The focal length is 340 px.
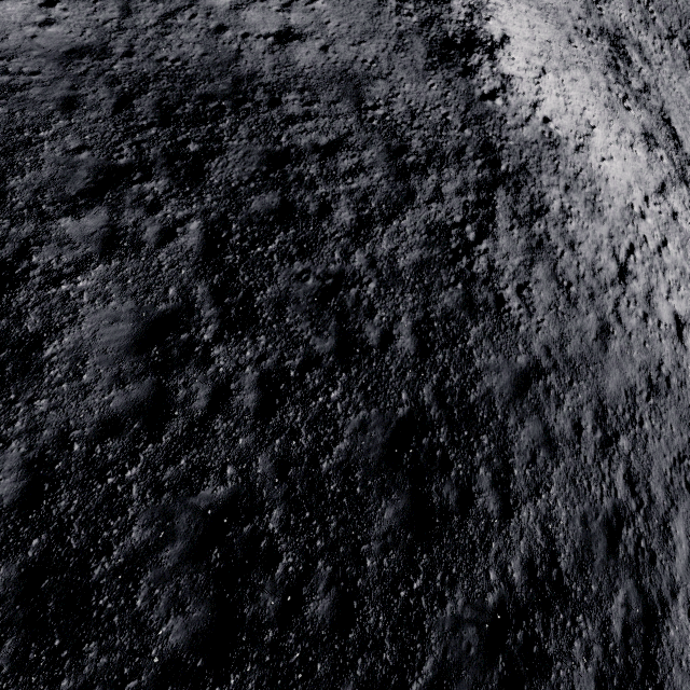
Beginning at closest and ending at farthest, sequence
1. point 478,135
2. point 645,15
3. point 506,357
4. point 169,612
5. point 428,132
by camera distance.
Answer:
point 169,612 → point 506,357 → point 428,132 → point 478,135 → point 645,15

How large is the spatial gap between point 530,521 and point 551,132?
16991 mm

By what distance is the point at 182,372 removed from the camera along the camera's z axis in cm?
721

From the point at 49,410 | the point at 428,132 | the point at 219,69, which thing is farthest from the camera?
the point at 428,132

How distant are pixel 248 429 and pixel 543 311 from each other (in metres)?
9.54

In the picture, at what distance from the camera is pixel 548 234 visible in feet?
41.3

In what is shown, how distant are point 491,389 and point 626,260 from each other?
10.1 metres

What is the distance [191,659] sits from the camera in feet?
18.4

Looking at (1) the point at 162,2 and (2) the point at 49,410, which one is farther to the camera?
(1) the point at 162,2

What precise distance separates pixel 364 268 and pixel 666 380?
11034mm

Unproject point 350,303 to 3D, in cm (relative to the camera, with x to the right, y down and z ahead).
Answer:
(15, -107, 888)

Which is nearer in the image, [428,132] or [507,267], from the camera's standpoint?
[507,267]

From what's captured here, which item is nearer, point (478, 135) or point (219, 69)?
point (219, 69)

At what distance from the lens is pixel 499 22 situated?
19359mm

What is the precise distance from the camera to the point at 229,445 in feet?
22.7

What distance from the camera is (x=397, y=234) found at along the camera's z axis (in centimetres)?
1021

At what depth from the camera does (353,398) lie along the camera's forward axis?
7.96m

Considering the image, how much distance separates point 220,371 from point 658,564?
1156 centimetres

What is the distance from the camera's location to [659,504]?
368 inches

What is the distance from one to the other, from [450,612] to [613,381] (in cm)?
845

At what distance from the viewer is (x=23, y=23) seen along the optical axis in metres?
8.98

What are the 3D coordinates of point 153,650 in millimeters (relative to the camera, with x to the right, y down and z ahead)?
(-3070, 4904, 5535)

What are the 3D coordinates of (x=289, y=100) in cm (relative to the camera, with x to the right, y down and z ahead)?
(-174, -767, 1084)
